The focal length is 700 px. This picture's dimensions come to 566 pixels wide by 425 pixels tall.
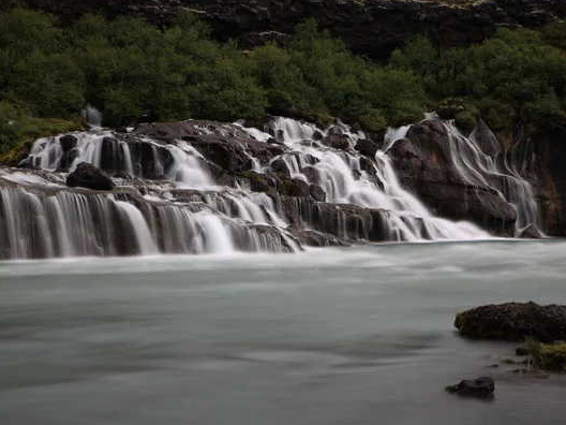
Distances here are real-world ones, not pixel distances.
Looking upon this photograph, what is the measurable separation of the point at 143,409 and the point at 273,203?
19.9m

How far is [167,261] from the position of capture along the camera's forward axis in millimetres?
18646

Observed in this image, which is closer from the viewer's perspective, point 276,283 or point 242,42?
point 276,283

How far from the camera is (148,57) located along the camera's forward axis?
4316cm

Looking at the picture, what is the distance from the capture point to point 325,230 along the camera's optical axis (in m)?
25.8

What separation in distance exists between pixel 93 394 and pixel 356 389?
229 centimetres

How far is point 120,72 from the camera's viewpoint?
41.4 metres

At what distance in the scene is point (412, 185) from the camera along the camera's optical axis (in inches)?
1341

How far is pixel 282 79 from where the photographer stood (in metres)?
44.6

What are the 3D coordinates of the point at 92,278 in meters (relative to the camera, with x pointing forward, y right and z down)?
(14.88, -4.04, 1.40)

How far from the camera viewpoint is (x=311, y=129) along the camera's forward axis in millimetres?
37782

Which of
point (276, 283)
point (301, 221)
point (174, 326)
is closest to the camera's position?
point (174, 326)

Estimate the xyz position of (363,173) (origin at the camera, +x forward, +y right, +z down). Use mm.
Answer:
(32365, 3775, -1825)

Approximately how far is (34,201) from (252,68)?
93.0 feet

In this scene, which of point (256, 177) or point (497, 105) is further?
point (497, 105)

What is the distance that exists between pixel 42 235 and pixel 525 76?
1366 inches

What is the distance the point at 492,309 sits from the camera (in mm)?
8079

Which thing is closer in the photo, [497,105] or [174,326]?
[174,326]

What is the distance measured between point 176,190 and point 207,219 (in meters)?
2.81

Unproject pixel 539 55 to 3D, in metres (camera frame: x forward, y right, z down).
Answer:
(46.40, 17.26, -10.56)

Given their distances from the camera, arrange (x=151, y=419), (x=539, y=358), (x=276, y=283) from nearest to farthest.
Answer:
1. (x=151, y=419)
2. (x=539, y=358)
3. (x=276, y=283)

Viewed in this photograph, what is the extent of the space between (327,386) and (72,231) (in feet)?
49.1

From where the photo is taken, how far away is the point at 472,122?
38818 mm
